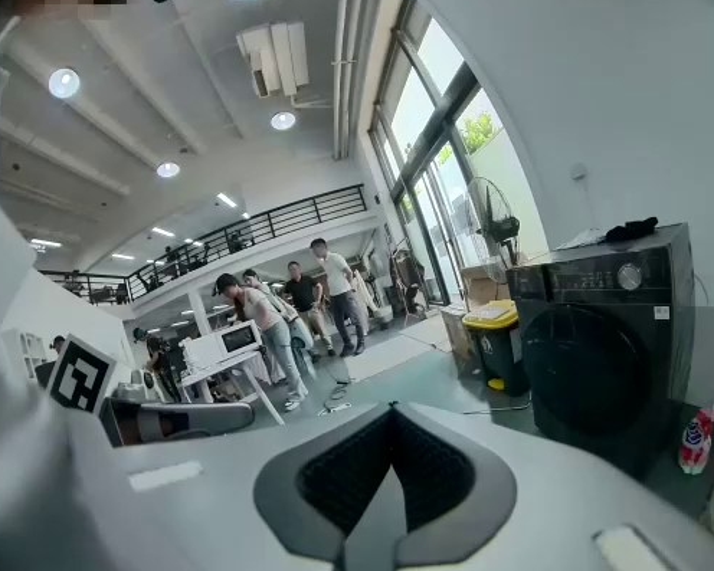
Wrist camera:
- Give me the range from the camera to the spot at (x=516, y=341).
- Maybe 3.3 ft.
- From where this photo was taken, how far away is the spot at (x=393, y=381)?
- Somewhere near 6.4 ft.
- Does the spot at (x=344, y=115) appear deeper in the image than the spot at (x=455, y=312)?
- yes
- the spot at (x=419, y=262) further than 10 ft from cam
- yes
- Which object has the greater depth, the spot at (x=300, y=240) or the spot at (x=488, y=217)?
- The spot at (x=300, y=240) sits farther back.
